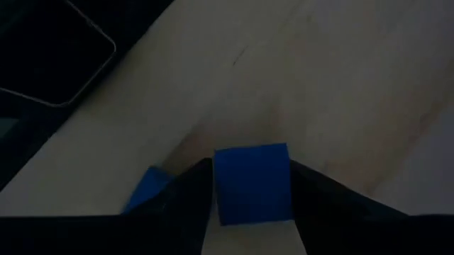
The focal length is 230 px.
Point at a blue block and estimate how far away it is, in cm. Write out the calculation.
Pixel: (251, 168)
Endpoints: (250, 147), (257, 222)
Apparent size = √((257 − 250)² + (222 − 147)²) = 75 px
Actual size ≈ 3.1 cm
Distance from the camera = focal length × actual size / apparent size = 230 × 3.1 / 75 = 9.5 cm
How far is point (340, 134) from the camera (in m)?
0.125
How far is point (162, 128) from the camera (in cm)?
13.2
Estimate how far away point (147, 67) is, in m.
0.136
